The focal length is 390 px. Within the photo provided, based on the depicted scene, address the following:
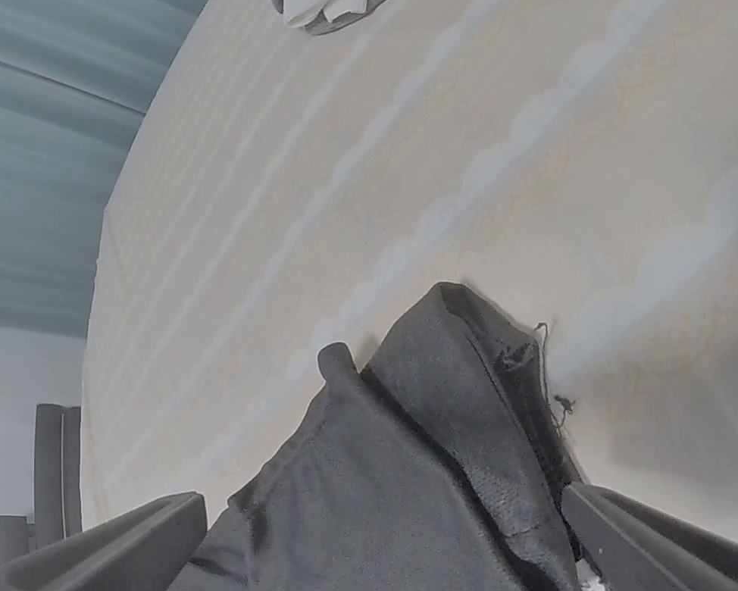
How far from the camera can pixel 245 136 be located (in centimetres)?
34.8

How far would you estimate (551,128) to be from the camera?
13.5 cm

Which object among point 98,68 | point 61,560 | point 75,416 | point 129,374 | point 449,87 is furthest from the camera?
point 75,416

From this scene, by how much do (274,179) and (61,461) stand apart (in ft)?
7.72

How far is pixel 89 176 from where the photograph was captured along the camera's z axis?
4.578ft

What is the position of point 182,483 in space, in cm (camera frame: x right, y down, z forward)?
(-16.9, 16.9, 31.5)

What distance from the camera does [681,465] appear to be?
0.09 meters

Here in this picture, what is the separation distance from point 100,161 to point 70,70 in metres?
0.40

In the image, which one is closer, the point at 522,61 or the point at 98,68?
the point at 522,61

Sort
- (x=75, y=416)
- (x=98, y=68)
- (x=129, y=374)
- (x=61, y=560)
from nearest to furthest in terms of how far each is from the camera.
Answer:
1. (x=61, y=560)
2. (x=129, y=374)
3. (x=98, y=68)
4. (x=75, y=416)

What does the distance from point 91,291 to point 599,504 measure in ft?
8.04

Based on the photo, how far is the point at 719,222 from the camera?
9.0 centimetres

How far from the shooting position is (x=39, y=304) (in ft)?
6.10

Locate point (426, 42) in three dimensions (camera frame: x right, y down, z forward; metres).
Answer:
(0.032, -0.140, 0.194)

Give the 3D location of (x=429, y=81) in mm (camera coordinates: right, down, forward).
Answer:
(31, -110, 186)

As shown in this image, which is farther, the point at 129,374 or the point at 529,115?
the point at 129,374

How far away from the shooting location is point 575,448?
110mm

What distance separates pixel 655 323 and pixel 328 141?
0.683 ft

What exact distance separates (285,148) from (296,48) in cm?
11.6

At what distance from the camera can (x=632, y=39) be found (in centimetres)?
11.4

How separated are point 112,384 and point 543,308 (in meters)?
0.71

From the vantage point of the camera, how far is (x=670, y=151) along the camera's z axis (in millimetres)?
103

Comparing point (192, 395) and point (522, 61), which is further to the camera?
point (192, 395)
